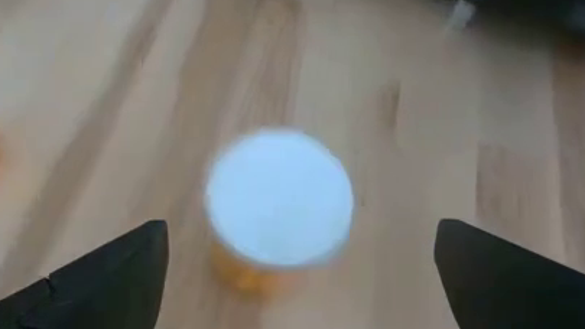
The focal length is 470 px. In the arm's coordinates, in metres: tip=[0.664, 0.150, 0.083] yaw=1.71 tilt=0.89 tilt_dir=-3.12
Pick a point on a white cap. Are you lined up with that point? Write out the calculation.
White cap: pixel (278, 188)
Where the gripper would land if lowered vertically: (285, 264)
Gap right in the picture ≈ -0.002 m
Gap up in the picture ≈ 0.022 m
Picture right, in the arm's axes = (cos(yaw), sin(yaw)) = (cos(1.71), sin(1.71)) = (-0.139, 0.990)
Picture up, in the arm's axes = (-sin(yaw), cos(yaw)) = (-0.990, -0.139)
Move = gap right × picture right + gap up × picture up = -0.002 × (-0.139, 0.990) + 0.022 × (-0.990, -0.139) = (-0.022, -0.005) m
Target = tip + move = (0.664, 0.150) + (-0.022, -0.005) = (0.642, 0.145) m
Distance to move = √((-0.022)² + (-0.005)²) = 0.023 m
Lined up (within 0.02 m)? 0.023 ≥ 0.02, so no
